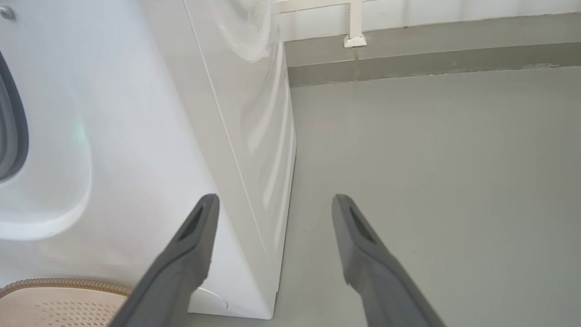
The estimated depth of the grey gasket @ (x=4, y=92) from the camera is 200 mm.
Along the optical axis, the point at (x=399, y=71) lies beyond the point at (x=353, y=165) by 289 mm.
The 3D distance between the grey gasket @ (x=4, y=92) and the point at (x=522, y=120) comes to 947 mm.
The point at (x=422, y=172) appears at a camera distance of 642 mm.
